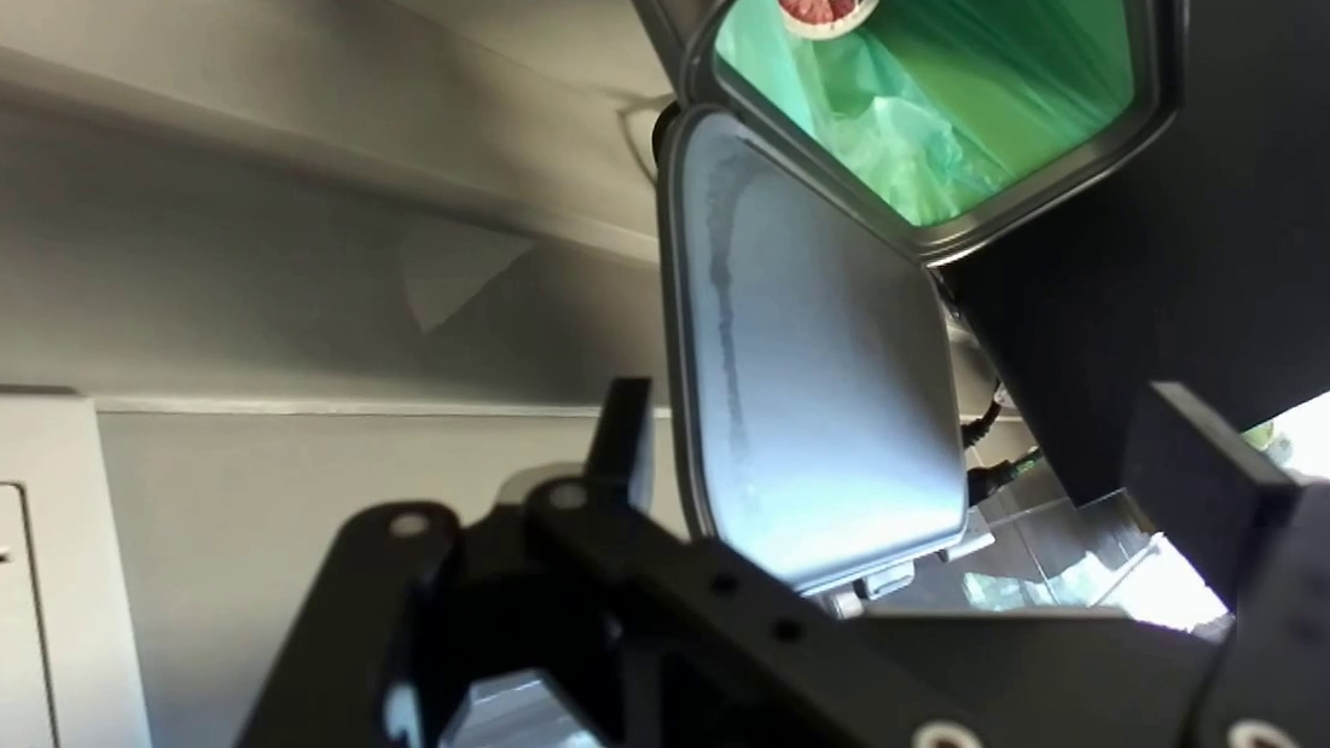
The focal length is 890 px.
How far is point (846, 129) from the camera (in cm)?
31.2
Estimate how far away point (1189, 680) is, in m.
0.084
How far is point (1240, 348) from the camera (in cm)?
42.0
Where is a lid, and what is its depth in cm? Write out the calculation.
Position in the image: (813, 387)
Edges: (800, 183), (829, 584)
Size in pixels = √((829 − 800)² + (584 − 183)²) = 402 px
True size ≈ 10.5 cm
Distance from the camera = focal length × true size / size in pixels = 890 × 10.5 / 402 = 23.2 cm
